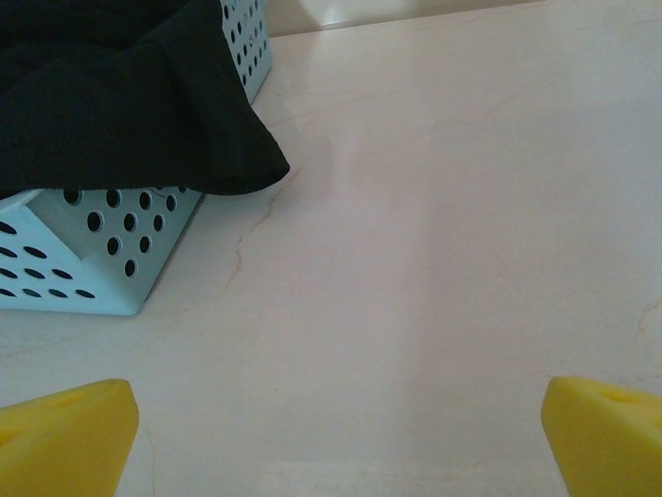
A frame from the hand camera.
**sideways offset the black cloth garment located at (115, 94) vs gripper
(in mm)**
90 to the left

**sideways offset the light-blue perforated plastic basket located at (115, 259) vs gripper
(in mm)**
98 to the left

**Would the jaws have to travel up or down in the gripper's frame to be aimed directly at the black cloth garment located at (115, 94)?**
up

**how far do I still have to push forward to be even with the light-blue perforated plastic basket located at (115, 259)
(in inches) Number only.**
3.5

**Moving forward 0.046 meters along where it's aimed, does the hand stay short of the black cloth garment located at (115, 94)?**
Yes.

